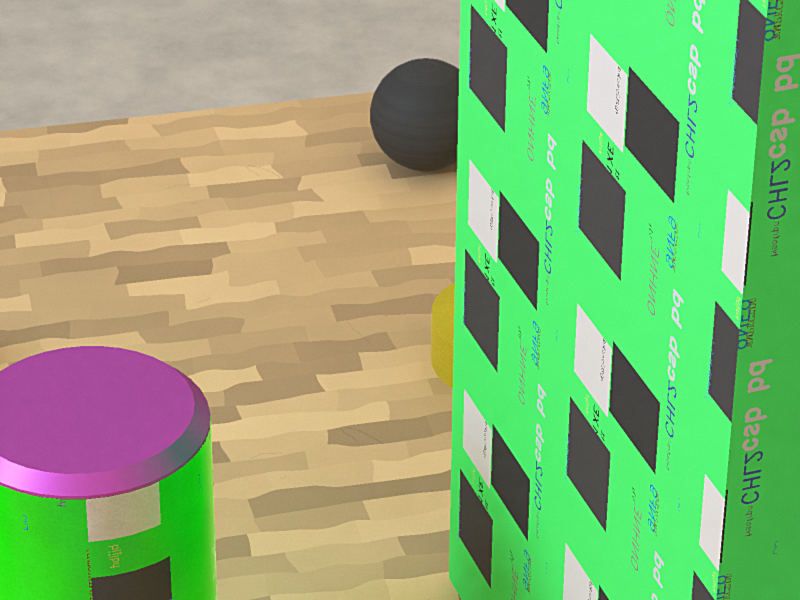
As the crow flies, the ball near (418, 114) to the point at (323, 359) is 12.5 cm.
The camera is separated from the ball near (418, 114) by 105.5 cm.
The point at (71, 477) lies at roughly 71.4 cm from the camera.
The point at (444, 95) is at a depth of 105.6 cm.
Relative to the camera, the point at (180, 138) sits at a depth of 110.3 cm.
